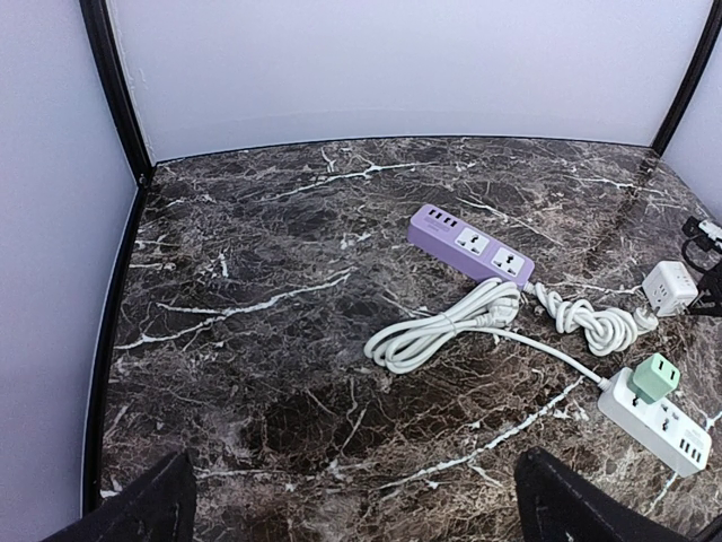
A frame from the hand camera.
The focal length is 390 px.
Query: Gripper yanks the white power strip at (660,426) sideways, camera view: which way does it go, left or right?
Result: Left
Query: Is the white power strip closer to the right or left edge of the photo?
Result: Right
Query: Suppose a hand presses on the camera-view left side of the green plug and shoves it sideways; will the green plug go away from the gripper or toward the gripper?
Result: Away from the gripper
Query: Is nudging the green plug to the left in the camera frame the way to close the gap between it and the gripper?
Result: Yes
